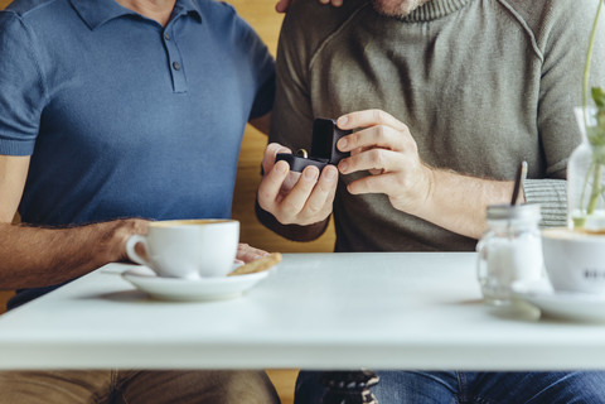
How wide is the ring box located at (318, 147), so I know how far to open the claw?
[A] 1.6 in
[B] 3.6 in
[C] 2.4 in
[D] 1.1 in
C
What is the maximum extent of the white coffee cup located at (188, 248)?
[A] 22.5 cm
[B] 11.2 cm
B
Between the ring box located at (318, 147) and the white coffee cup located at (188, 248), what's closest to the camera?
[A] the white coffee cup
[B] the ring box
A
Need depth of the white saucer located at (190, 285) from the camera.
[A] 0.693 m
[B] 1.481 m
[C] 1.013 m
C
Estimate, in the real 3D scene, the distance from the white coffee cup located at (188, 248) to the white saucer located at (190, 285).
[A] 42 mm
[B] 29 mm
A
